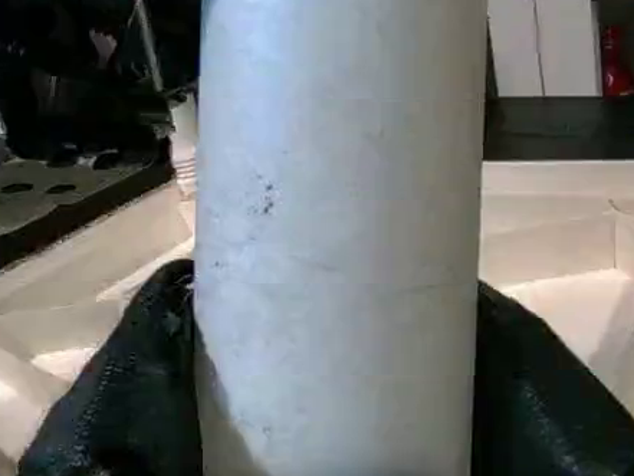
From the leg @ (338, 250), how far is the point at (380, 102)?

1.9 centimetres.

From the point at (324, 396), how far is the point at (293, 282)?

1.5 centimetres.

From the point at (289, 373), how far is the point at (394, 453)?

1.7 centimetres.

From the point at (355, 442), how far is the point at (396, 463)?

0.6 centimetres.

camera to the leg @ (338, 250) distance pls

7.0 centimetres.

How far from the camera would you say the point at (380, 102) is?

7.0 centimetres.

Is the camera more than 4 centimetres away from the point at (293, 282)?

Yes.

